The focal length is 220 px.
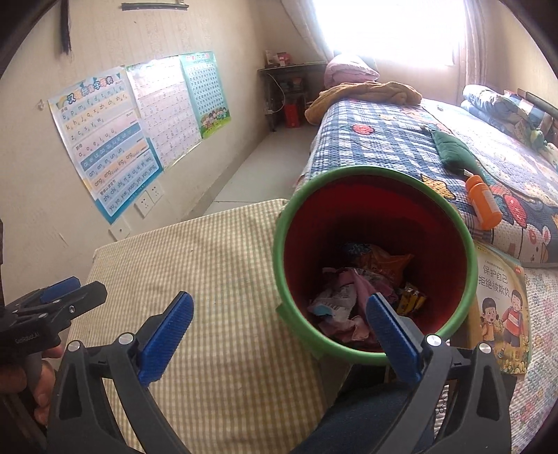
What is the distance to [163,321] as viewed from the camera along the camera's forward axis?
0.080 meters

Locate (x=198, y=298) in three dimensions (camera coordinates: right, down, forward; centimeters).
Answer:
(-13.3, 10.3, 32.4)

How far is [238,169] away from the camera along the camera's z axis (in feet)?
5.321

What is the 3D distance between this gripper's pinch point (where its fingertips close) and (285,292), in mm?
89

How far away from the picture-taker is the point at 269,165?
1.586m

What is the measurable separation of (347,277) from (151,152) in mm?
992

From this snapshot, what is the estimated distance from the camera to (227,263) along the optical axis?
1.203ft

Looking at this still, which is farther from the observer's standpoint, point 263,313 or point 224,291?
point 224,291

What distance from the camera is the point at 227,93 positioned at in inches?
52.35

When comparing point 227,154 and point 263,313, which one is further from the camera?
point 227,154

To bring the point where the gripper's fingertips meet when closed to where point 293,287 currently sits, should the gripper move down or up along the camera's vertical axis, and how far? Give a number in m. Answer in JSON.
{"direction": "down", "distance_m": 0.026}

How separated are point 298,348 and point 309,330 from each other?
7.8cm

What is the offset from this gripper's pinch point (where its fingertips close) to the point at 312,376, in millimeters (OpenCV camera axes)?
(39, 134, 88)

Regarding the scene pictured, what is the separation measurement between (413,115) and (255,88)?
5.088 feet

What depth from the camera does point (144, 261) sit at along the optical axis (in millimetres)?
406

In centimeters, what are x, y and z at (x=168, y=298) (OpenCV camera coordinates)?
(-19.7, 11.1, 33.1)

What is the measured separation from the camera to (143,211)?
0.842m

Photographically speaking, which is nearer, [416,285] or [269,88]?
[416,285]

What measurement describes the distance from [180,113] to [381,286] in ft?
3.999

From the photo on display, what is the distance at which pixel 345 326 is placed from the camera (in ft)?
0.879

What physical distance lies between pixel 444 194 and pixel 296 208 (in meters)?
0.344

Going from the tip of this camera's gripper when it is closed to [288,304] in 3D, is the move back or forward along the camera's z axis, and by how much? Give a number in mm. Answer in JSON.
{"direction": "forward", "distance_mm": 79}

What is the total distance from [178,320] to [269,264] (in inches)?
10.37

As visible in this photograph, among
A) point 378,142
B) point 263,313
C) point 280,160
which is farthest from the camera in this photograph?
point 280,160

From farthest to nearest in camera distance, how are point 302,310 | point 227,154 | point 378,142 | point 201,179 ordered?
point 227,154 → point 201,179 → point 378,142 → point 302,310

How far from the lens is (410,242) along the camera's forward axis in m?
0.319

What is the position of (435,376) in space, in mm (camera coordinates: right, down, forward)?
(50, 45, 44)
